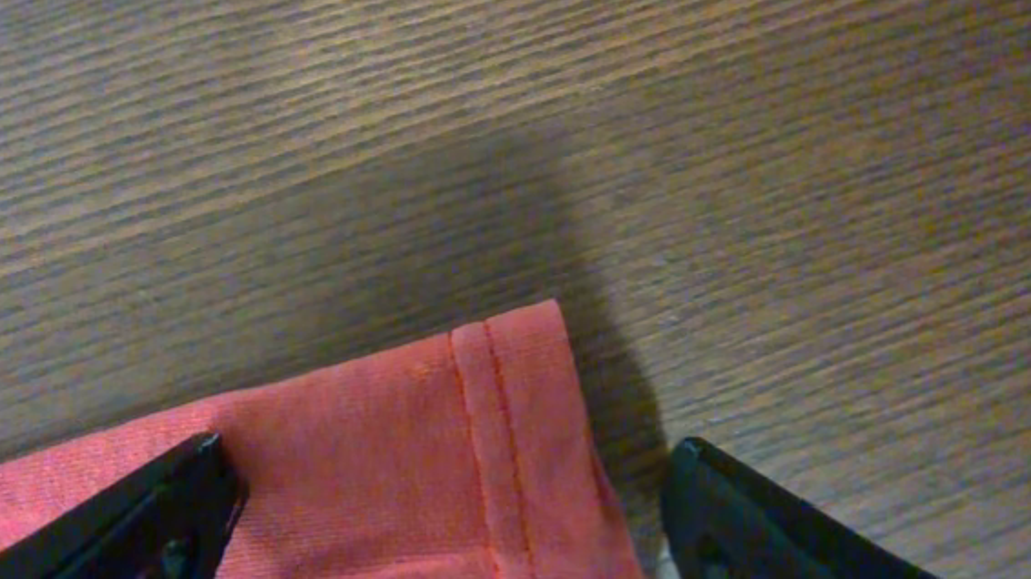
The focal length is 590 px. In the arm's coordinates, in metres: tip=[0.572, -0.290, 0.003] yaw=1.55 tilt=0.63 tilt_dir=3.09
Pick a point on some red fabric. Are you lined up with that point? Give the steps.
Red fabric: pixel (412, 452)
Spot straight below the gripper: (444, 462)
Error right in the picture ≈ -0.005 m
Error up in the picture ≈ 0.001 m
Picture right, in the arm's axes = (cos(yaw), sin(yaw)) = (cos(1.55), sin(1.55)) = (0.021, 1.000)
Picture up, in the arm's axes = (-sin(yaw), cos(yaw)) = (-1.000, 0.021)
Move = error right × picture right + error up × picture up = -0.005 × (0.021, 1.000) + 0.001 × (-1.000, 0.021) = (-0.001, -0.005) m
Target = tip + move = (0.572, -0.290) + (-0.001, -0.005) = (0.571, -0.295) m
Length of the move = √((-0.001)² + (-0.005)²) = 0.005 m
Lined up (within 0.02 m)? 0.005 < 0.02, so yes
